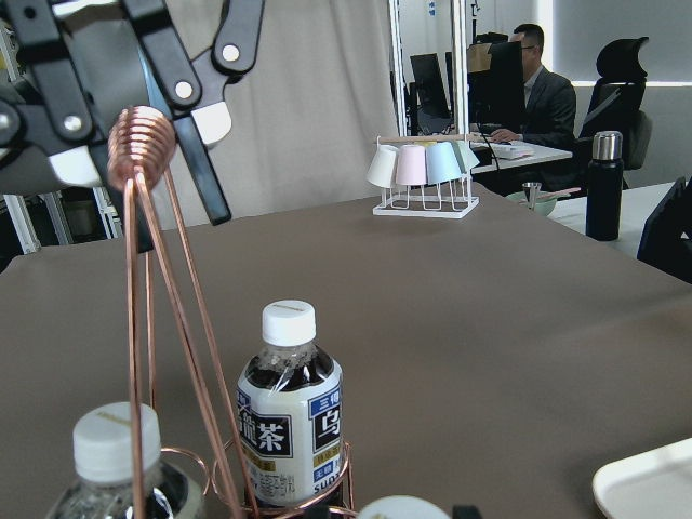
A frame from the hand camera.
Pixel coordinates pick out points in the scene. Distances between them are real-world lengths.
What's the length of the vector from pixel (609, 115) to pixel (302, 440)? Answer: 2985 millimeters
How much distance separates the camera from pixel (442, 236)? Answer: 1027 millimeters
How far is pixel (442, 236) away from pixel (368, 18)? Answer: 1142 millimeters
